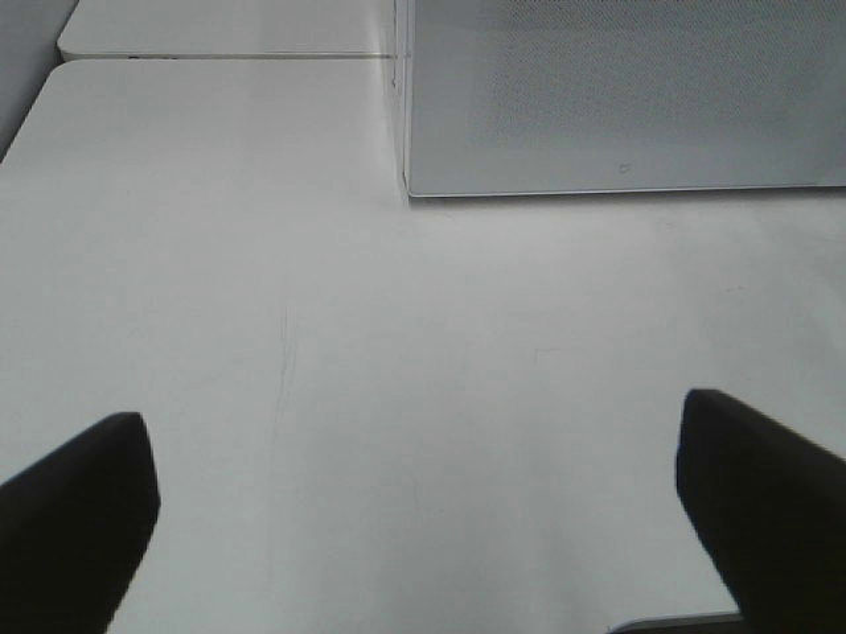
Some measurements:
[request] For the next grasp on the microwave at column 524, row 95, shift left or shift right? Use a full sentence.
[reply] Horizontally, the microwave at column 524, row 95 is offset from the gripper to the right.
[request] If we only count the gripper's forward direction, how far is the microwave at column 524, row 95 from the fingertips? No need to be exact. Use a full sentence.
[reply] The fingertips would draw level with the microwave at column 524, row 95 after a forward move of 0.38 m.
